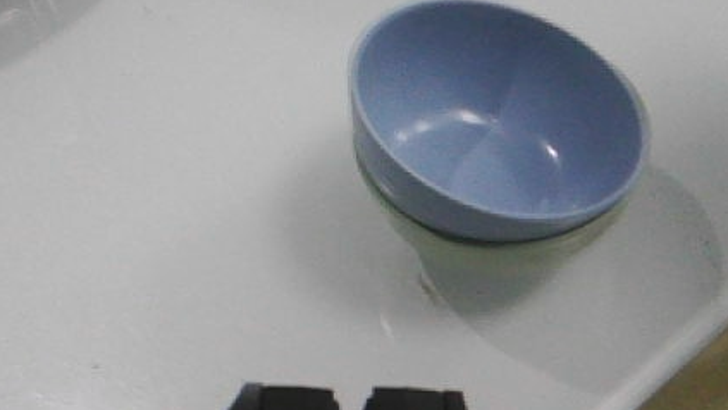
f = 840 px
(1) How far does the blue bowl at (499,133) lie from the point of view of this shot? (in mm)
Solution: 428 mm.
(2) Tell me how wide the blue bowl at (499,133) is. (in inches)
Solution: 5.1 in.
